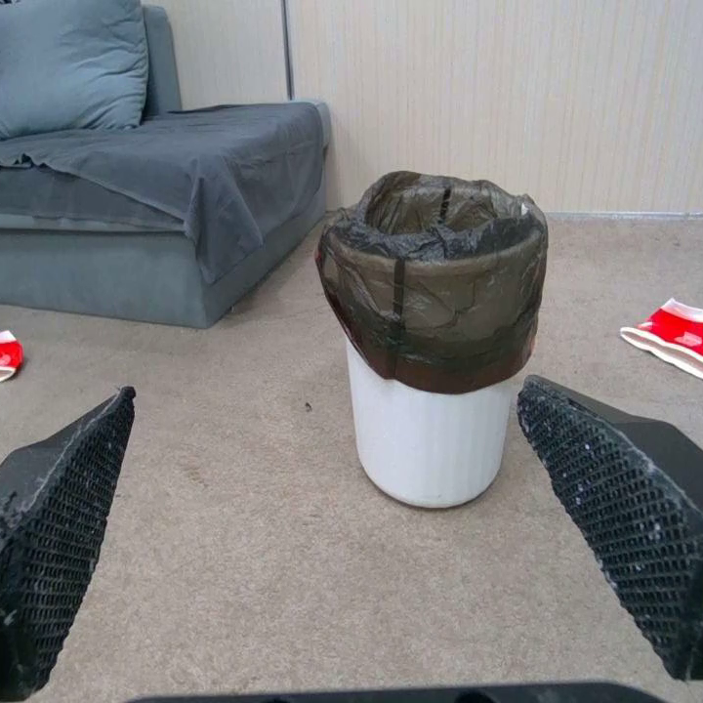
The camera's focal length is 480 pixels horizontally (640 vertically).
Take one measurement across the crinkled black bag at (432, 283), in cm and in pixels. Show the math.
Real size ≈ 23.9 cm
Opposite edges: (318, 270), (541, 296)
Size in the image = √((541 - 318)² + (296 - 270)²) = 225 px
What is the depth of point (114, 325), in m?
1.17
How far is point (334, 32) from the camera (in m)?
1.52
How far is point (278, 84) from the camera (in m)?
1.65
